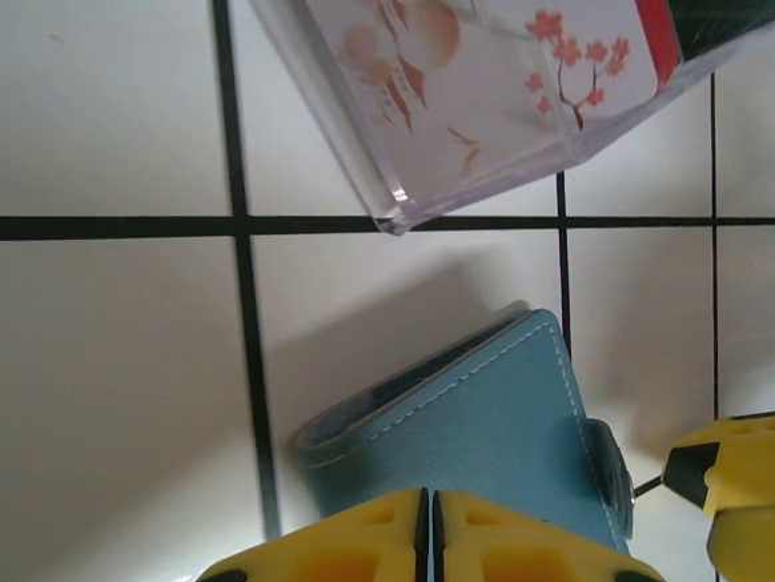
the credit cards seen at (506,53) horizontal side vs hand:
Right
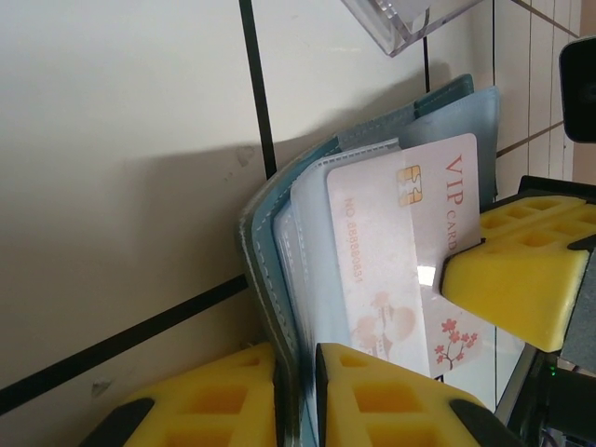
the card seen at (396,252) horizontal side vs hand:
Right
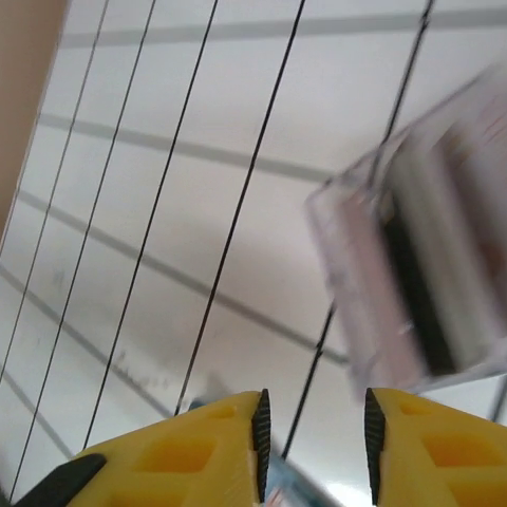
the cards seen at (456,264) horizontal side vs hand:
Right
